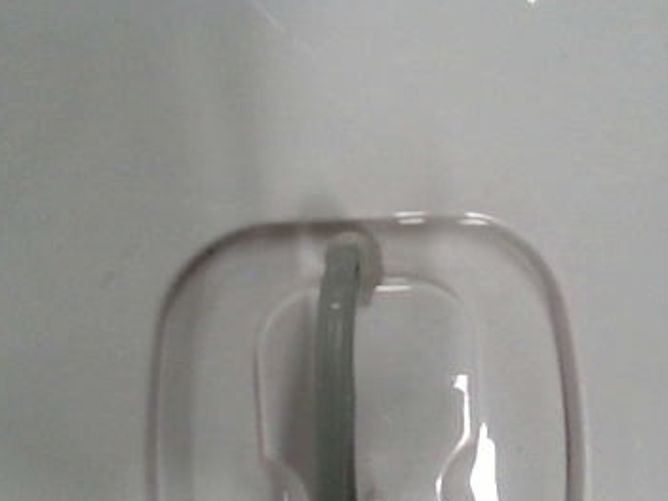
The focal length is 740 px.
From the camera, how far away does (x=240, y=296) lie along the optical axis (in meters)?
0.276

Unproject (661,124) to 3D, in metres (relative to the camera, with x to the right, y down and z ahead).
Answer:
(0.127, -0.049, 0.281)

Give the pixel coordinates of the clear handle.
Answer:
(335,414)

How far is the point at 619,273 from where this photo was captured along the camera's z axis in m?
0.278

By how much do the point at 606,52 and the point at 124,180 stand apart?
0.612 ft

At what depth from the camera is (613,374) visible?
27.7cm

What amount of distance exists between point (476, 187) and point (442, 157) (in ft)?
0.056

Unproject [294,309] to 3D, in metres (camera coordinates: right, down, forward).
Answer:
(-0.014, 0.022, 0.271)

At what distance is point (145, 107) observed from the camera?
0.283 metres

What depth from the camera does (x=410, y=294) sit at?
270mm

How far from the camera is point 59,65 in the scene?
28.9 cm

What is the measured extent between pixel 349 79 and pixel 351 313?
107mm

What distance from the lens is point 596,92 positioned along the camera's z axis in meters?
0.278

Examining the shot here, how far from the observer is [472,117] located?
274mm

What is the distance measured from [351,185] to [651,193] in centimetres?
11.6
